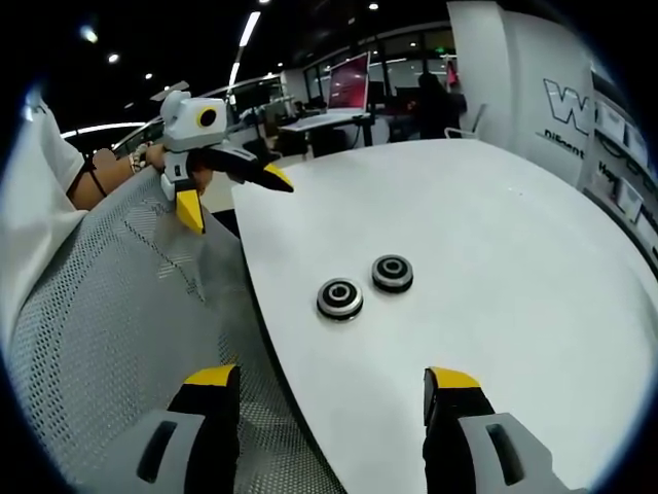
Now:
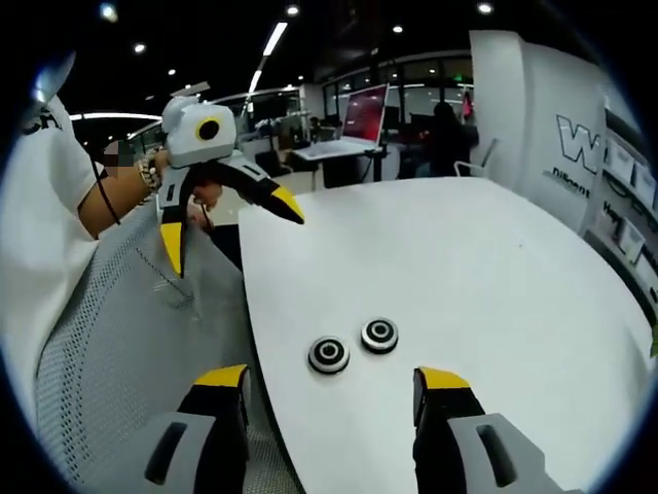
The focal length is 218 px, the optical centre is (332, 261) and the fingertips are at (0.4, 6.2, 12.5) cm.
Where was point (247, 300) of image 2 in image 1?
[246, 263]
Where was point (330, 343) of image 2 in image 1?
[340, 284]
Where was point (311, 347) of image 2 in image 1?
[319, 291]
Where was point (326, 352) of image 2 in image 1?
[336, 294]
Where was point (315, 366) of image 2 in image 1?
[324, 312]
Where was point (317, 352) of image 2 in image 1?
[326, 295]
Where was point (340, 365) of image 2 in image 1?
[352, 307]
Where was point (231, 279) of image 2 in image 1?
[229, 248]
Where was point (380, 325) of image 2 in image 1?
[392, 262]
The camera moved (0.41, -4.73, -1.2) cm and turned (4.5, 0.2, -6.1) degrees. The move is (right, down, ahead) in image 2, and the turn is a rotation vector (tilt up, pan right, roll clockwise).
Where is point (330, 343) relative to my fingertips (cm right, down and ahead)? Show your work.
Match in image 1: (340, 284)
Lens distortion: too large to triangulate
Depth ≈ 22.0 cm
Right of the camera ≈ -0.2 cm
Down from the camera ≈ 8.6 cm
Offset = (right, down, depth) - fingertips = (-0.2, 8.6, 22.0) - (0.4, 6.2, 12.5) = (-0.6, 2.4, 9.5) cm
Between the fingers? no
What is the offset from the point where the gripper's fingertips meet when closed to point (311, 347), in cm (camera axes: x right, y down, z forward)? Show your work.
Match in image 1: (319, 291)
Lens distortion: too large to triangulate
Depth ≈ 22.0 cm
Right of the camera ≈ -2.3 cm
Down from the camera ≈ 9.1 cm
Offset = (right, down, depth) - fingertips = (-2.3, 9.1, 22.0) - (0.4, 6.2, 12.5) = (-2.7, 2.9, 9.5) cm
Between the fingers? no
